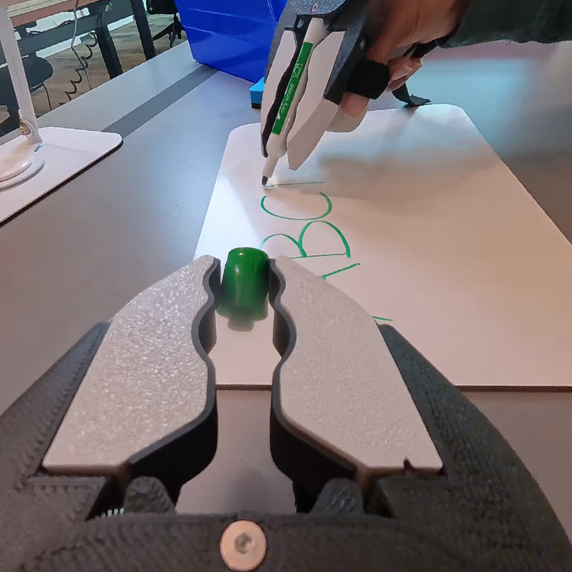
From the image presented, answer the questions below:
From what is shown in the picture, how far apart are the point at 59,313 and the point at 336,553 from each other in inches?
9.32

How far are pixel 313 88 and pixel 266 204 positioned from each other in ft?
0.286

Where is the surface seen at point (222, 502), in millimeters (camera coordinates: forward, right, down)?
(149, -26, 87)

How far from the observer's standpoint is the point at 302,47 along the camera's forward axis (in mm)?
287

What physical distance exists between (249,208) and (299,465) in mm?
248

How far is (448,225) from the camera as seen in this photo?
264mm

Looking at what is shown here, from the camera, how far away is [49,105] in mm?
2657

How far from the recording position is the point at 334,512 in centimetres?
5.8

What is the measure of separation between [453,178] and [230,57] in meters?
0.394

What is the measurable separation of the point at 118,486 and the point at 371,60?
290 mm

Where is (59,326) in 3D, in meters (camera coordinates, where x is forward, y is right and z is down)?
(0.222, -0.142, 0.026)

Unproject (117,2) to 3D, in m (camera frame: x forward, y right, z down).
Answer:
(1.826, -0.857, -1.418)

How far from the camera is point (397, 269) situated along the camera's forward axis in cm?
23.8

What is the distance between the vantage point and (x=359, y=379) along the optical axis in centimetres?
8.2

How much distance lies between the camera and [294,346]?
0.290ft

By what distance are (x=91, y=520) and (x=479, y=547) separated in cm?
5.4

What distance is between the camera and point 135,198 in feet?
1.068

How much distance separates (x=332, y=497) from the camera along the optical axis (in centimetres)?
6.0
